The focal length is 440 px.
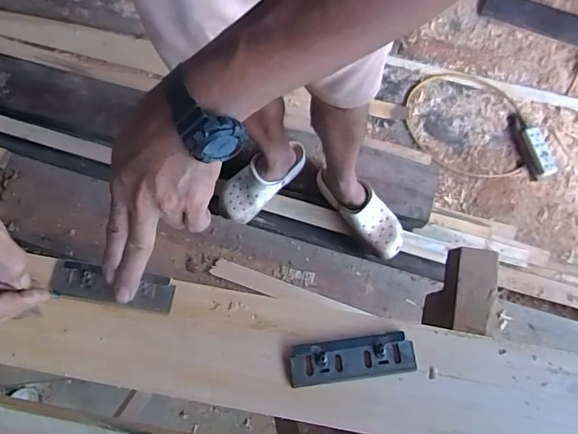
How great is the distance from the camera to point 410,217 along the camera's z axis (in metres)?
1.233

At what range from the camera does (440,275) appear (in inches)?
47.01

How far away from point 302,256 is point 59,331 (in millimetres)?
749

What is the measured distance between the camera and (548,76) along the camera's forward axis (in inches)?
58.60

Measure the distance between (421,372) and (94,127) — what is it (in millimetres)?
1100

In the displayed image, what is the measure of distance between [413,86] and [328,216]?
551mm

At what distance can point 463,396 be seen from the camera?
391 millimetres

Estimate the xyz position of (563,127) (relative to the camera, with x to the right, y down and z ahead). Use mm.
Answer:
(844, -275, 1466)

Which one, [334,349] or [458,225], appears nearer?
[334,349]

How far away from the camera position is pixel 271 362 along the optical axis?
1.265ft

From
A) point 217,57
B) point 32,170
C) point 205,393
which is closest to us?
point 217,57

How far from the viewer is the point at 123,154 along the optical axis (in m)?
0.356

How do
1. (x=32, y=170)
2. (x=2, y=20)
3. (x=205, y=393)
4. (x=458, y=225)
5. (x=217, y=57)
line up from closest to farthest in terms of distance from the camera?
(x=217, y=57)
(x=205, y=393)
(x=32, y=170)
(x=458, y=225)
(x=2, y=20)

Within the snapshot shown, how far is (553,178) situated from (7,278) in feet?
4.812

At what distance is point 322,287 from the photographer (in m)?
1.065

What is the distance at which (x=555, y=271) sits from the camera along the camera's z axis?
1281 mm

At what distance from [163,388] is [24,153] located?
40.56 inches

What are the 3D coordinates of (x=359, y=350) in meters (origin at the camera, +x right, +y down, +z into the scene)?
(0.060, 0.117, 0.392)

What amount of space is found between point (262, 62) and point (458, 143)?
125.9 cm

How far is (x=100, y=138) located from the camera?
1182 mm

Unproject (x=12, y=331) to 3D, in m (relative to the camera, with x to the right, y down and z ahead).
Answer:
(-0.246, 0.102, 0.372)

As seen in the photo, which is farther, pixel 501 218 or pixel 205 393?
pixel 501 218

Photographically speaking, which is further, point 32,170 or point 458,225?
point 458,225
